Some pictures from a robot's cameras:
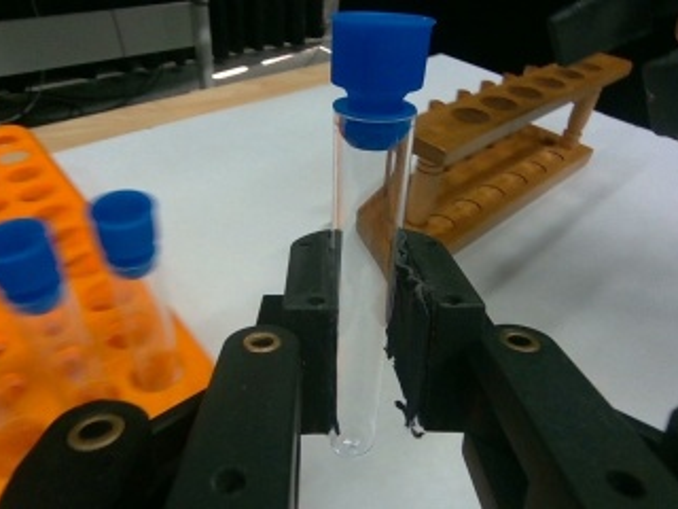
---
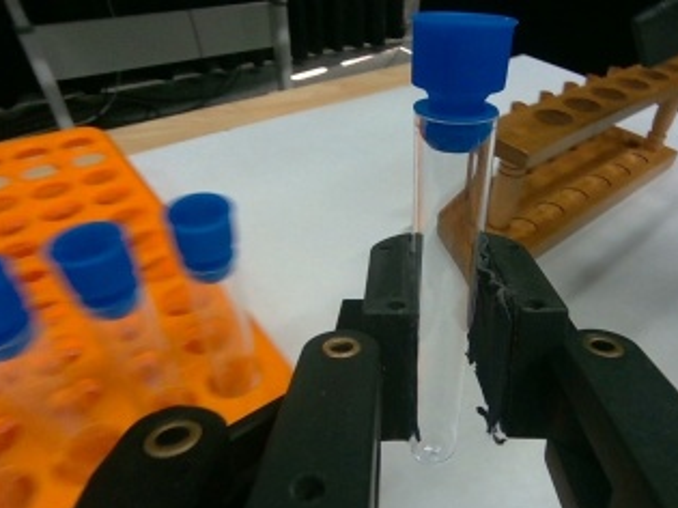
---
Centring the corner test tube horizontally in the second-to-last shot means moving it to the right.
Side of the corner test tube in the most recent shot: left.
